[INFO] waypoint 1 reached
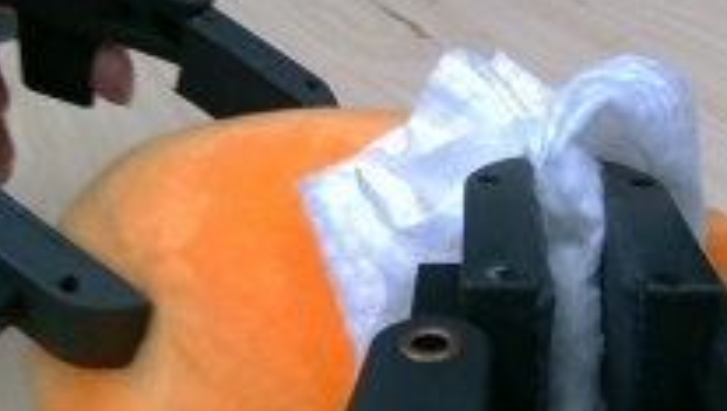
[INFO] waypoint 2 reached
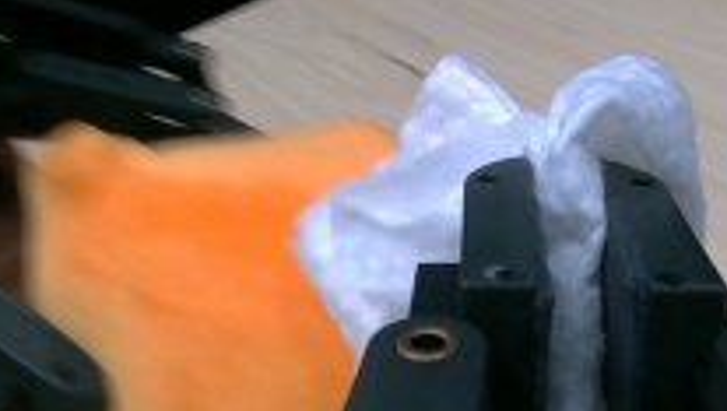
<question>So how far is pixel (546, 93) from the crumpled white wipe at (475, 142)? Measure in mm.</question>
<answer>distance from pixel (546, 93) to the crumpled white wipe at (475, 142) is roughly 266 millimeters</answer>
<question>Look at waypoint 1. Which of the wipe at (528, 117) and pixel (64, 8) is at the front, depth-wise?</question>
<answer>In the comparison between the wipe at (528, 117) and pixel (64, 8), the closer to the camera is the wipe at (528, 117).</answer>
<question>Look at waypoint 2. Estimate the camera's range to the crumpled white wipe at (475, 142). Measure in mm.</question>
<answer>The range from the camera to the crumpled white wipe at (475, 142) is 111 millimeters.</answer>
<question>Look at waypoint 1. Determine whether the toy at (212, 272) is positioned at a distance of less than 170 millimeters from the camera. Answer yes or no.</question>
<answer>Yes</answer>
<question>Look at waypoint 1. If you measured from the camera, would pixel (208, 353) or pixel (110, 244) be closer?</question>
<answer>Of pixel (208, 353) and pixel (110, 244), nearest the camera position is pixel (208, 353).</answer>
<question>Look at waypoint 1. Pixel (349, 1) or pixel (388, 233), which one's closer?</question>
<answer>Looking at pixel (388, 233) and pixel (349, 1), what sits nearer the lens is pixel (388, 233).</answer>
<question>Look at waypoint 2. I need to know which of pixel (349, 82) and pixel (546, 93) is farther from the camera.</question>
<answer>Of pixel (349, 82) and pixel (546, 93), the camera is farther from pixel (349, 82).</answer>
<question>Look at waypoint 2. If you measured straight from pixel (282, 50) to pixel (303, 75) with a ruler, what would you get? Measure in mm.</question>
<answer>Going straight from pixel (282, 50) to pixel (303, 75) covers 43 millimeters.</answer>
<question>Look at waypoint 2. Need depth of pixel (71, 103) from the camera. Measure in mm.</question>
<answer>Looking through the camera, pixel (71, 103) is about 204 millimeters away.</answer>
